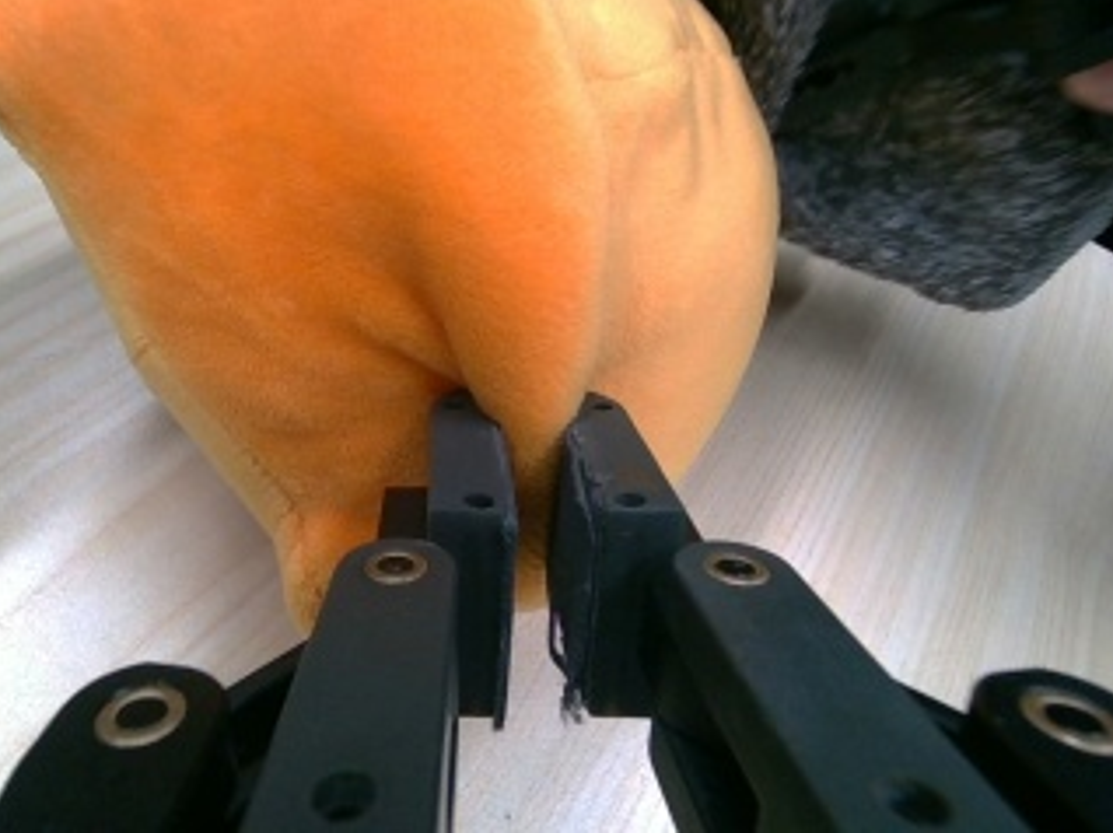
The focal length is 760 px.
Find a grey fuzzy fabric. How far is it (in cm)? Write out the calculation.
Pixel: (957, 176)
Edges: (854, 268), (936, 60)
Span in pixels = sqrt((936 - 854)^2 + (268 - 60)^2) = 224 px
Physical span ≈ 5.0 cm
Distance from the camera = focal length * physical span / span in pixels = 760 * 5.0 / 224 = 17.0 cm
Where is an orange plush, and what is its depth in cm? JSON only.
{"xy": [411, 194], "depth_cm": 9.3}
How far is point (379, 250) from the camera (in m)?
0.092
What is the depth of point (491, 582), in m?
0.078
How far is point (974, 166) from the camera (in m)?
0.159
